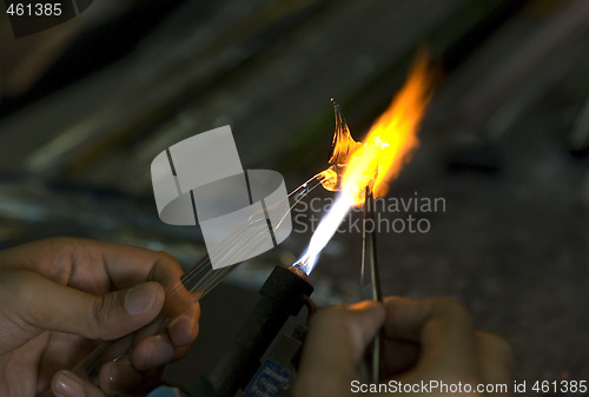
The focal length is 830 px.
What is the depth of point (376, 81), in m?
0.534
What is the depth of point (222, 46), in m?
0.561
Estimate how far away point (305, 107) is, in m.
0.554
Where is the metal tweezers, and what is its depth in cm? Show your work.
Position in the image: (372, 284)
Edges: (368, 187), (375, 381)
Size in the image = √((375 - 368)² + (381 - 187)²) = 194 px
Actual size ≈ 9.0 cm
Distance = focal length × actual size / size in the image = 830 × 9.0 / 194 = 38.5 cm
